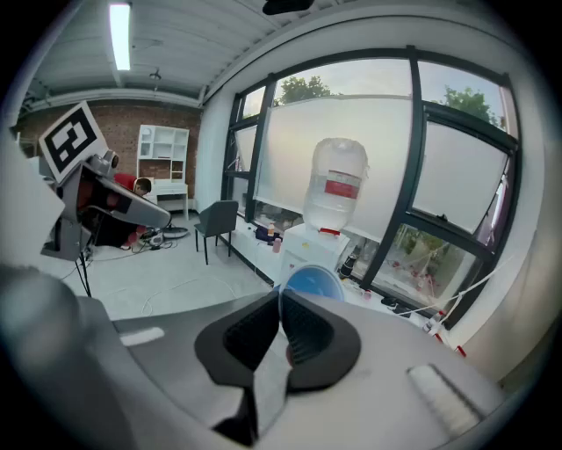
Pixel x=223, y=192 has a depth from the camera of 224.1 cm.
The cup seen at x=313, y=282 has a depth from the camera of 12.4 cm.
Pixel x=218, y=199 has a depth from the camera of 226.3 cm.
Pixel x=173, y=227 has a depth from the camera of 184.8 cm.
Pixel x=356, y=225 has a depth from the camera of 104.5 cm.
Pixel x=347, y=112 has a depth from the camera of 89.2 cm.
